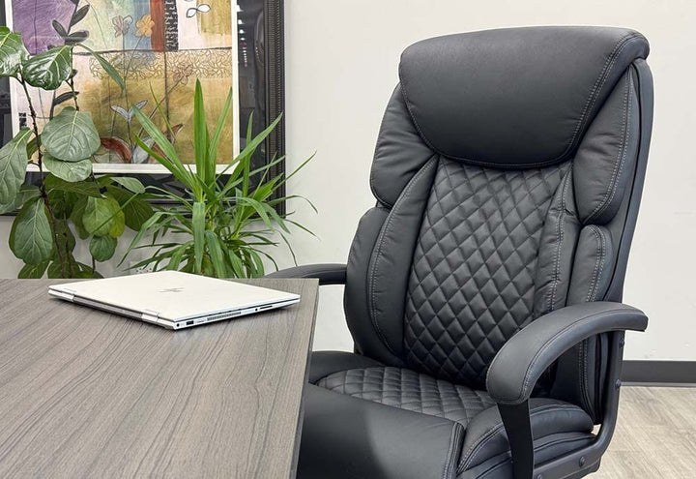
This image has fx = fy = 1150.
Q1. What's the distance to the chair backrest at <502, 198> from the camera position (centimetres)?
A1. 222.9

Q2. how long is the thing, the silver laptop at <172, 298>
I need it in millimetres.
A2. 391

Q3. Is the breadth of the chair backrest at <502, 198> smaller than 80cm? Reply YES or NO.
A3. YES.

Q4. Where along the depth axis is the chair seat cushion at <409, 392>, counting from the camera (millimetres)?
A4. 2105

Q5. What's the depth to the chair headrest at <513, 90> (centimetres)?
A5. 215.7

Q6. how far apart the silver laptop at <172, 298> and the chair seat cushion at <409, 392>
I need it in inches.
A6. 20.6

